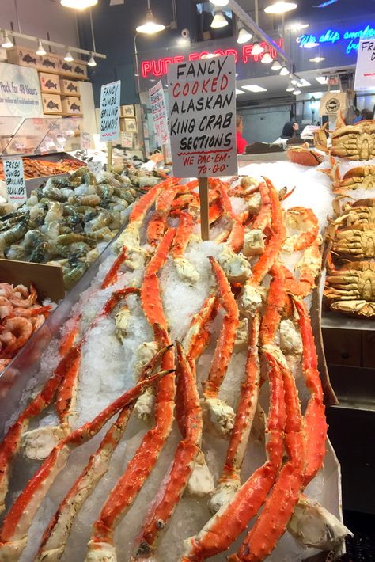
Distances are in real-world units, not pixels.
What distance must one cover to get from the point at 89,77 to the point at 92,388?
13.4 meters

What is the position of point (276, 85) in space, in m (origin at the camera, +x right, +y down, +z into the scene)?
(2.51, -5.52, 12.44)

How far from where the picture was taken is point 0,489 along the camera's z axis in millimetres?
1188

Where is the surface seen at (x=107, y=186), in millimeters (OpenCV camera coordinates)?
(-553, -658, 3070)

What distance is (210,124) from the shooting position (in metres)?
1.98

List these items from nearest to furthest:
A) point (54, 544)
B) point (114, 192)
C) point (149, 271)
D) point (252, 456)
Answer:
point (54, 544) < point (252, 456) < point (149, 271) < point (114, 192)

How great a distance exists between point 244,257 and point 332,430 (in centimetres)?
93

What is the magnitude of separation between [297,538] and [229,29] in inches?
531

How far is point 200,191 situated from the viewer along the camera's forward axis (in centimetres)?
213

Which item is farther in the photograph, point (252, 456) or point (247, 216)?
point (247, 216)

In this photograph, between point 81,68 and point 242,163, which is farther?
point 81,68

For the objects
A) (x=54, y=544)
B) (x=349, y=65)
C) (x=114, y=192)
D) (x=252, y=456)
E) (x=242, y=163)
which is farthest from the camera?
(x=349, y=65)

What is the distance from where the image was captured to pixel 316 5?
39.4ft

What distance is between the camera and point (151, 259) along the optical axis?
6.72ft

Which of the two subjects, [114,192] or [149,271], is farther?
[114,192]

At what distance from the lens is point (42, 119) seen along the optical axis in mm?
6391

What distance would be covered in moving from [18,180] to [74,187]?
585 millimetres

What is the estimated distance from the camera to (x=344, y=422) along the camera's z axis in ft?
6.64

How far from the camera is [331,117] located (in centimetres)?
502

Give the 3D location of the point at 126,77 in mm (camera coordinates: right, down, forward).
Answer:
(-1774, -5896, 12773)

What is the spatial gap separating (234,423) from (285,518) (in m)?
0.29

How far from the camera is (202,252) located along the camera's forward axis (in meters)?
2.04

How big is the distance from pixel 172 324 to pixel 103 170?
2465 mm
